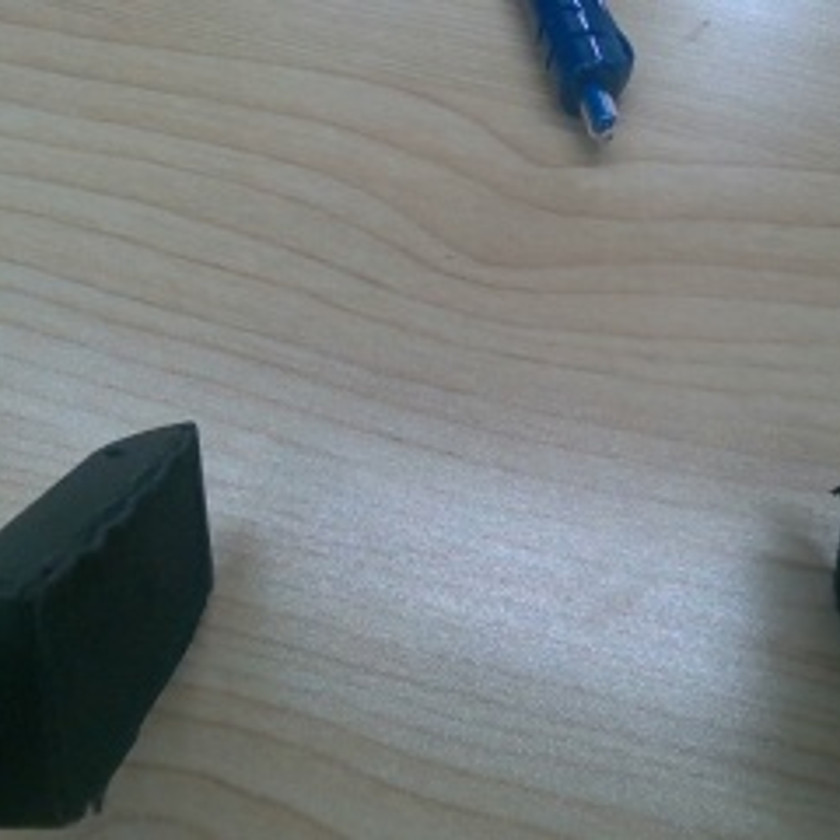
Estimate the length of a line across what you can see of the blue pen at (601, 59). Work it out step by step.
Actual size ≈ 1.4 cm
Opposite edges: (553, 75), (630, 51)
Size in the image = √((630 − 553)² + (75 − 51)²) = 81 px
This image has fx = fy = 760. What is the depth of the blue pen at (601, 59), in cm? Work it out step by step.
Distance from the camera = focal length × actual size / size in the image = 760 × 1.4 / 81 = 13.1 cm
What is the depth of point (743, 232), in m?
0.131
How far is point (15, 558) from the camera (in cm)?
6.2
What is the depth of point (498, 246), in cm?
12.9
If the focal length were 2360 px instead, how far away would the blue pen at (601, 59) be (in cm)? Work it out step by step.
Distance from the camera = focal length × actual size / size in the image = 2360 × 1.4 / 81 = 40.8 cm
